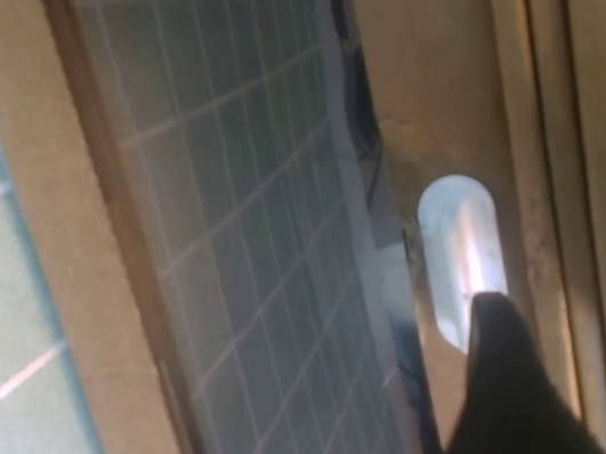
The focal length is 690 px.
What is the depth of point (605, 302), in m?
0.138
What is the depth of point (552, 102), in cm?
13.0
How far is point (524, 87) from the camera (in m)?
0.131
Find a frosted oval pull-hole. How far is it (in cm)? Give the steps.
Location: (457, 238)
Opposite edges: (425, 268), (502, 256)
Size in pixels = √((502 − 425)² + (268 − 256)²) = 78 px
True size ≈ 1.6 cm
Depth = focal length × true size / size in pixels = 690 × 1.6 / 78 = 14.2 cm
